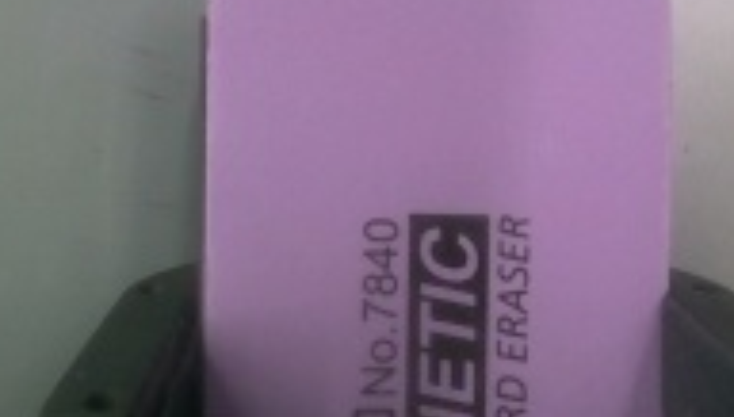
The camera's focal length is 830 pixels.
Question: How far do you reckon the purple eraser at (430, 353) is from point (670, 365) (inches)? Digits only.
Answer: 0.9

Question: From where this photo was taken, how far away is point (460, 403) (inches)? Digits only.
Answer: 3.0

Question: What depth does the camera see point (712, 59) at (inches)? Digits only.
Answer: 6.0

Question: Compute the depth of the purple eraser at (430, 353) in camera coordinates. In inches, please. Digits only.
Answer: 3.0

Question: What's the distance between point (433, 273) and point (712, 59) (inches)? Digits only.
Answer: 3.9

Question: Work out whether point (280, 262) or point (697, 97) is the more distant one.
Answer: point (697, 97)

